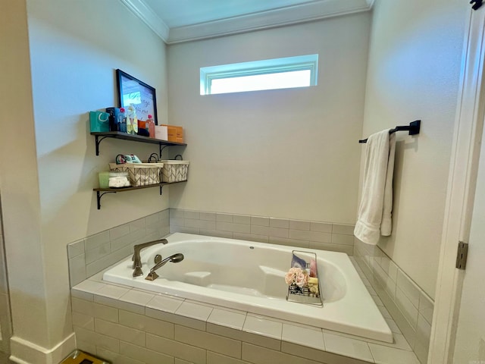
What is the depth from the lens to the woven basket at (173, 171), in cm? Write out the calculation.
Opposite edges: (161, 171), (188, 171)
Actual size across the line of sight ≈ 26.0 cm
Size in pixels = 188 - 161 = 27 px
Focal length ≈ 200 px
Distance from the camera = focal length · actual size / size in pixels = 200 · 26.0 / 27 = 192.6 cm
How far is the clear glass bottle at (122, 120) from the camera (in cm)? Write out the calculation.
Opposite edges: (122, 107), (122, 132)
Actual size across the line of sight ≈ 17.2 cm
Size in pixels = 132 - 107 = 25 px
Distance from the camera = focal length · actual size / size in pixels = 200 · 17.2 / 25 = 137.6 cm
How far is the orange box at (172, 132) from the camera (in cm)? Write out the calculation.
Opposite edges: (160, 125), (183, 142)
Actual size across the line of sight ≈ 28.1 cm
Size in pixels = √((183 - 160)² + (142 - 125)²) = 29 px
Distance from the camera = focal length · actual size / size in pixels = 200 · 28.1 / 29 = 193.8 cm
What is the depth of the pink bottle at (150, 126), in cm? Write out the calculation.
Opposite edges: (150, 114), (151, 137)
Actual size across the line of sight ≈ 20.2 cm
Size in pixels = √((151 - 150)² + (137 - 114)²) = 23 px
Distance from the camera = focal length · actual size / size in pixels = 200 · 20.2 / 23 = 175.7 cm
